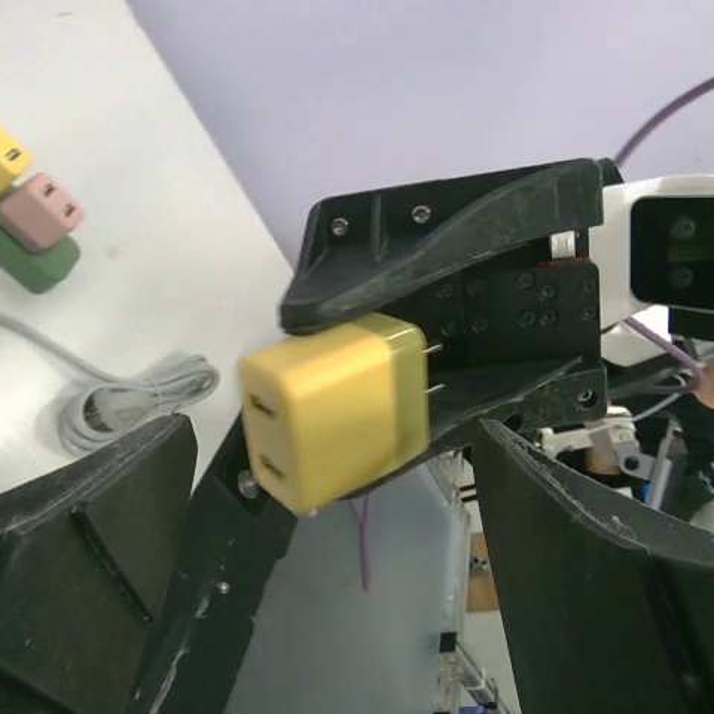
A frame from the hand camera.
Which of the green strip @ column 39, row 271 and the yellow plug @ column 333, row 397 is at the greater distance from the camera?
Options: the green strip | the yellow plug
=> the green strip
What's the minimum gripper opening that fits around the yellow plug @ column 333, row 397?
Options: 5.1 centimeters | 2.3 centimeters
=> 5.1 centimeters
